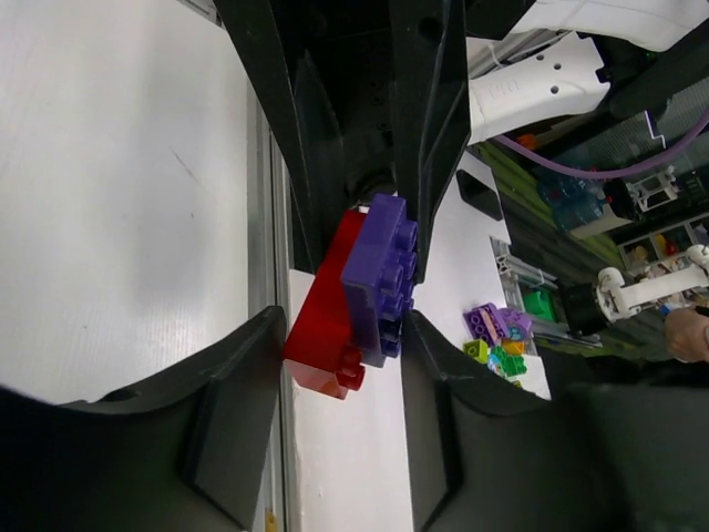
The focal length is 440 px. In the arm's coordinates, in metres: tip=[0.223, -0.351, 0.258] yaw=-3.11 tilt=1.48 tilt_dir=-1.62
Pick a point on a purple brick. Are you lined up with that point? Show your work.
Purple brick: pixel (378, 274)
Where the gripper would land, going straight down: (336, 318)
Gap right in the image: about -0.014 m (measured parallel to the ground, though from here the point appears right of the landing spot)
Gap up in the image: about -0.005 m (measured parallel to the ground, though from here the point appears above the landing spot)
Image right, in the arm's axes = (cos(yaw), sin(yaw)) = (cos(-3.11), sin(-3.11)) = (-1.000, -0.032)
Image up, in the arm's axes = (-sin(yaw), cos(yaw)) = (0.032, -1.000)
Move = gap right * image right + gap up * image up = -0.014 * (-1.000, -0.032) + (-0.005) * (0.032, -1.000) = (0.014, 0.005) m
New position = tip + move = (0.223, -0.351) + (0.014, 0.005) = (0.237, -0.346) m
Length of the move = sqrt(0.014^2 + 0.005^2) = 0.015 m
Lined up (within 0.02 m)? 0.015 < 0.02, so yes
